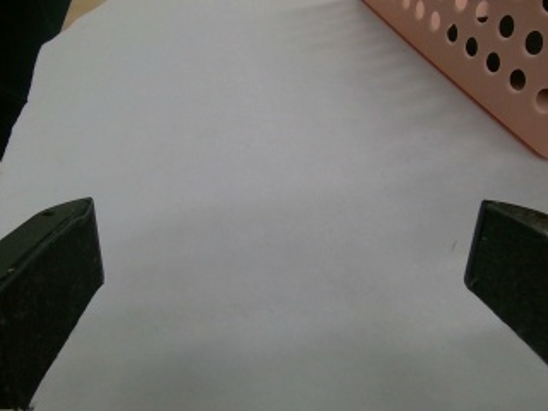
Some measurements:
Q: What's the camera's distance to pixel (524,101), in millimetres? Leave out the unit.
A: 166
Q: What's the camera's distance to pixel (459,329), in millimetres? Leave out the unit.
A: 120
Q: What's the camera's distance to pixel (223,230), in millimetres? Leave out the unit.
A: 152
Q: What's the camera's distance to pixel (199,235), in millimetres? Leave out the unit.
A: 151
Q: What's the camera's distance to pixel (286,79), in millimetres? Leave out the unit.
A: 221
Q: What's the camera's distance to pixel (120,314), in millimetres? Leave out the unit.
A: 131
